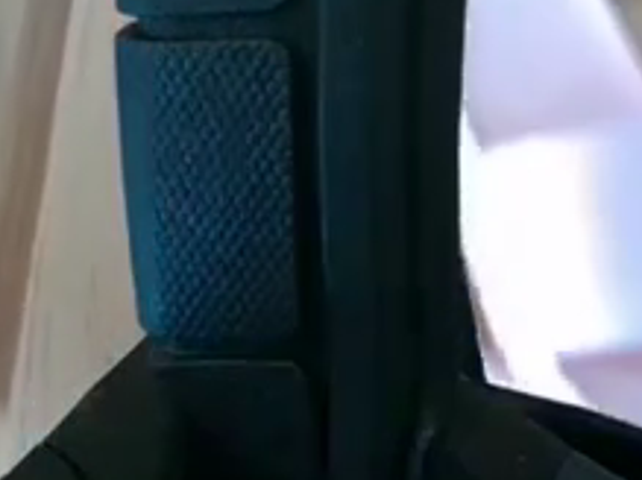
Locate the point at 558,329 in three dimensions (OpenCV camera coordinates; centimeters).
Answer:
(7.2, 2.8, 30.7)

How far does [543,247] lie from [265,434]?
0.779 feet

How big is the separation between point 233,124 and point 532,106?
0.330 metres

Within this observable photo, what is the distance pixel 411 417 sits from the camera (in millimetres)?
83

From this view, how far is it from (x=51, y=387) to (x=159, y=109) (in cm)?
28.6

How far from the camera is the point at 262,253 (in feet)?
0.265

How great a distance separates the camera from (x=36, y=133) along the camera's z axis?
1.128 feet

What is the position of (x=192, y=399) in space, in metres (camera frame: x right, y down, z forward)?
(-0.011, 0.014, 0.083)

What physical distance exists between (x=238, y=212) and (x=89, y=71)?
289 mm

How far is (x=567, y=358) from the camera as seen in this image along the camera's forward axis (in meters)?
0.310

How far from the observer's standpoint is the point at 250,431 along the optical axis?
8.2 cm

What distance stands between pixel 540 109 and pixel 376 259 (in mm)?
329

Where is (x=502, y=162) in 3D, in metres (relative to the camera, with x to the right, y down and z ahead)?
(0.057, -0.025, 0.311)

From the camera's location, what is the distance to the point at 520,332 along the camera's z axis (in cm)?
31.1

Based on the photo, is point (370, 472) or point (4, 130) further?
point (4, 130)

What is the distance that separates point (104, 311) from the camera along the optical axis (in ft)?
1.151

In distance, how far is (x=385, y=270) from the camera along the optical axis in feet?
0.263

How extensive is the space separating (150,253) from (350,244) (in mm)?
17

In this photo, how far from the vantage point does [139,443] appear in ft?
0.242

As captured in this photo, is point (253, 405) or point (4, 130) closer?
point (253, 405)

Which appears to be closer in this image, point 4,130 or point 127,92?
point 127,92
